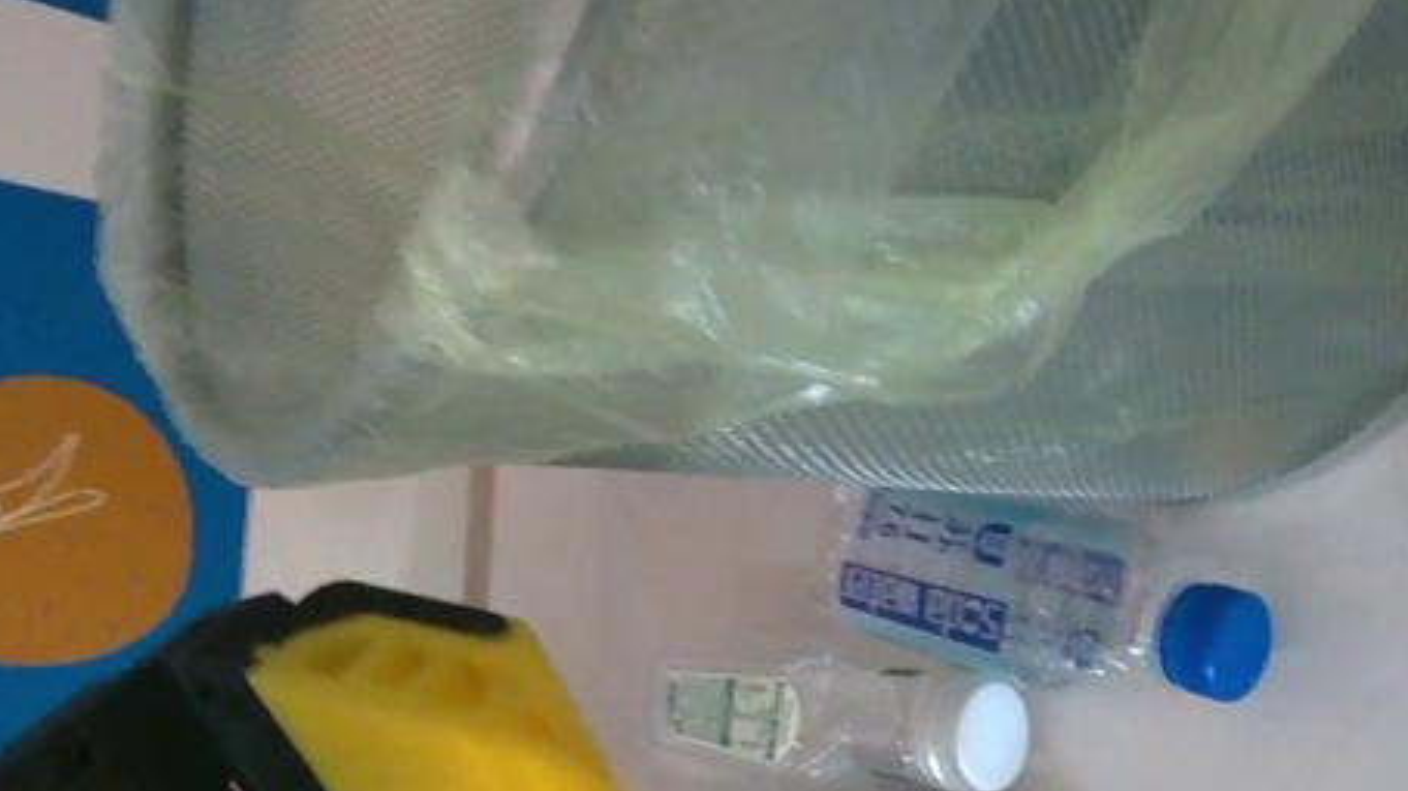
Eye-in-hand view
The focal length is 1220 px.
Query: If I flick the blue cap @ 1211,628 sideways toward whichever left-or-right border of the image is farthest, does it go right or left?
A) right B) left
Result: B) left
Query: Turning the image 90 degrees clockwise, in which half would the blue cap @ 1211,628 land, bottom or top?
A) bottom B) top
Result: A) bottom
